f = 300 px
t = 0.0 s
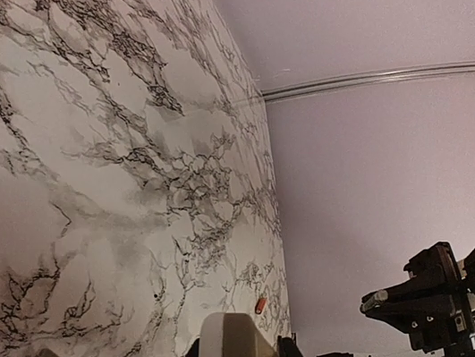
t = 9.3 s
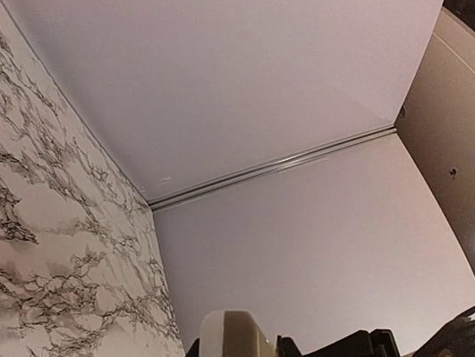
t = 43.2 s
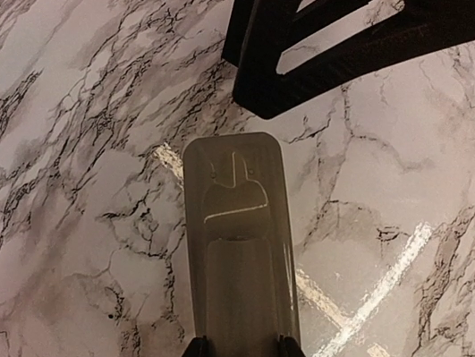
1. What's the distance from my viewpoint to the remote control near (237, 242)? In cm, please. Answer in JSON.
{"answer_cm": 11}
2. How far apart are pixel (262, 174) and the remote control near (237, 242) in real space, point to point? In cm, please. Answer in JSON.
{"answer_cm": 4}
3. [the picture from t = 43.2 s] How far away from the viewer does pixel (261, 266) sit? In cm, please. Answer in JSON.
{"answer_cm": 10}
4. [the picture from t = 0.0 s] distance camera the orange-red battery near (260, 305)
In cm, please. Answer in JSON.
{"answer_cm": 45}
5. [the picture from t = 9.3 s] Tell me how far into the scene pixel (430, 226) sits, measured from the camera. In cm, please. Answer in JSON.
{"answer_cm": 86}
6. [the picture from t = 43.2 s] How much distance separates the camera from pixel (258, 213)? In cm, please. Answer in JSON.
{"answer_cm": 13}
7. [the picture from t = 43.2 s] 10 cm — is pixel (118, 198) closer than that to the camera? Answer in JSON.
{"answer": false}
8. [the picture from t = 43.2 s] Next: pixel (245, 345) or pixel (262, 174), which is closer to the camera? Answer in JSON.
{"answer": "pixel (245, 345)"}
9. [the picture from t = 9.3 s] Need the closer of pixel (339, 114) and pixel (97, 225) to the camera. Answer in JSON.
{"answer": "pixel (97, 225)"}
